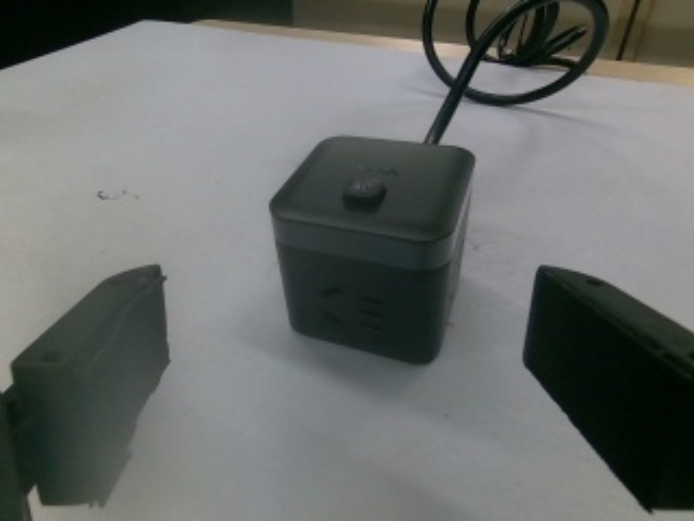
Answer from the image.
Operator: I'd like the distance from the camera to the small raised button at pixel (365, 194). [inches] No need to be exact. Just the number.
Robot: 6
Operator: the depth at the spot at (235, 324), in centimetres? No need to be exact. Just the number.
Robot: 19
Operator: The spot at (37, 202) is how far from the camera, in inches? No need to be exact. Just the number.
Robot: 11
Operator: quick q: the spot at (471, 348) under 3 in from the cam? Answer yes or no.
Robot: no
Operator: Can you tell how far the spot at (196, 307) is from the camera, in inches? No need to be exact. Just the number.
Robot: 8
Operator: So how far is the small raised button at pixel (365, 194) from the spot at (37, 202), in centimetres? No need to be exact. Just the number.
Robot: 23
